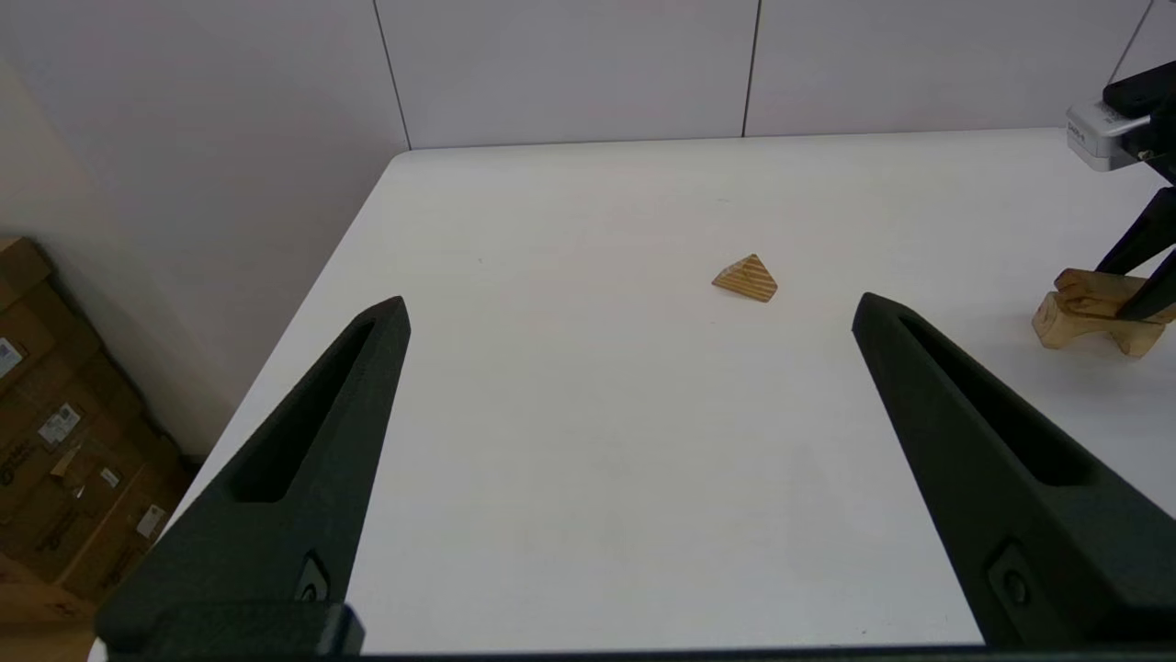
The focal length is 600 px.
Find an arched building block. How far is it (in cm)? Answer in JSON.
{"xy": [1065, 327], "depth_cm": 39.9}
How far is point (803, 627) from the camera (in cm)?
27.8
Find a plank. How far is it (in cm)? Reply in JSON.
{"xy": [1103, 287], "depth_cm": 38.6}
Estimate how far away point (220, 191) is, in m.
0.770
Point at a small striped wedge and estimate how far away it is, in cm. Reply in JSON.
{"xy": [745, 277], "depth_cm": 47.7}
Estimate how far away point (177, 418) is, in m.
1.168
